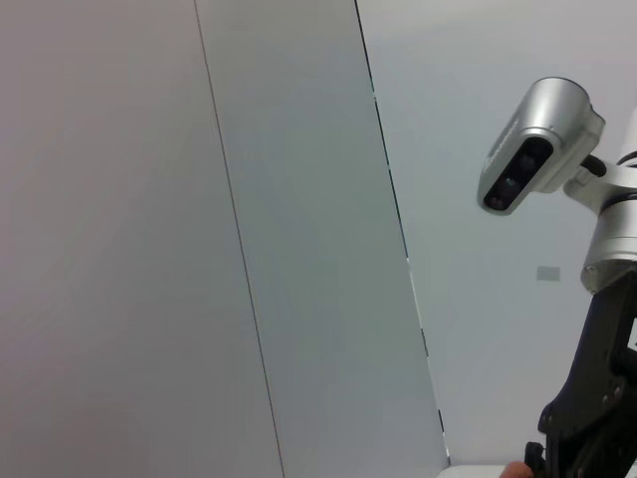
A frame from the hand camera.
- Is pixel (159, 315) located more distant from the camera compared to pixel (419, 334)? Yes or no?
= No
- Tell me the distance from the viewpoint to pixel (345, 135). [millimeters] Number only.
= 865
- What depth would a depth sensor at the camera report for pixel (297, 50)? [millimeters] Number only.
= 793
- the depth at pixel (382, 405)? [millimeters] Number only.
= 830
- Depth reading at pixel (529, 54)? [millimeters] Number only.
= 846
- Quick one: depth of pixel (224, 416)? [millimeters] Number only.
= 574
